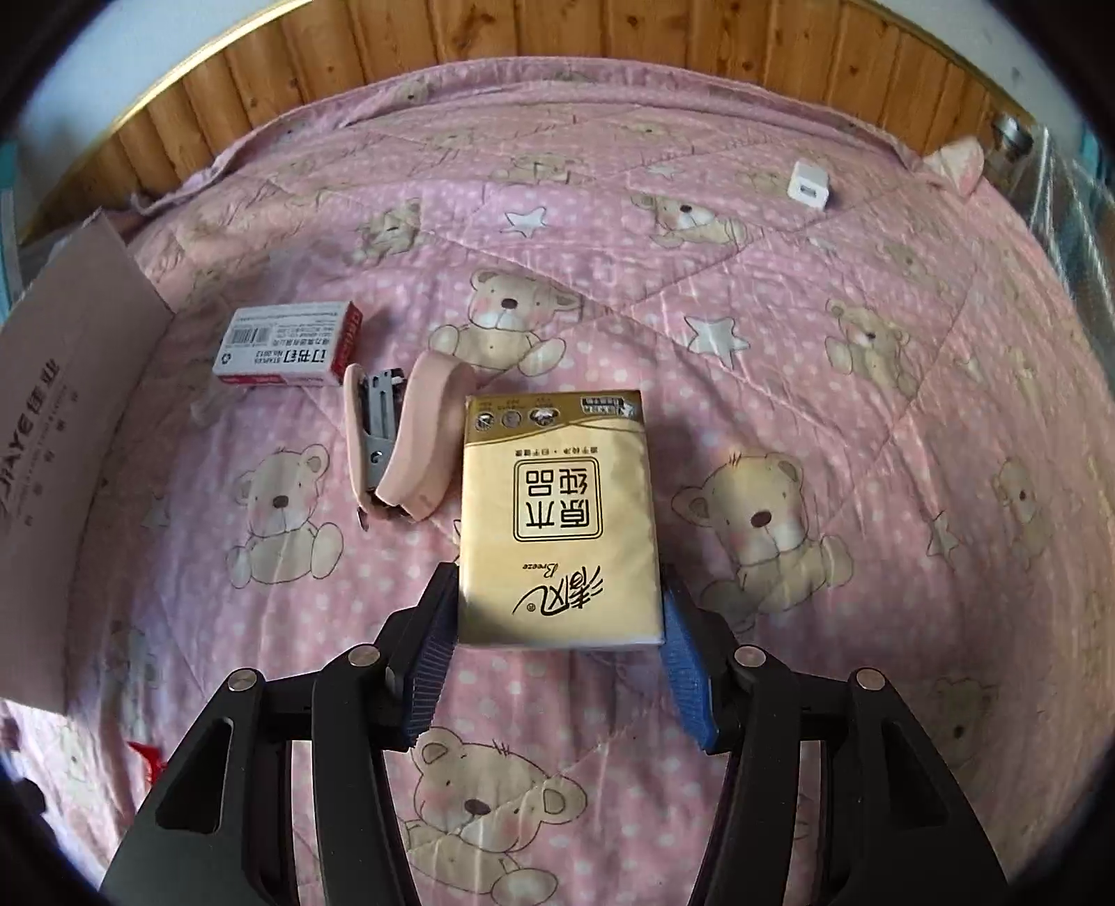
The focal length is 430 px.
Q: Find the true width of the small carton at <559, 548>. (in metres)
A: 0.051m
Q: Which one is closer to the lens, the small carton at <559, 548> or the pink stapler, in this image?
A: The small carton
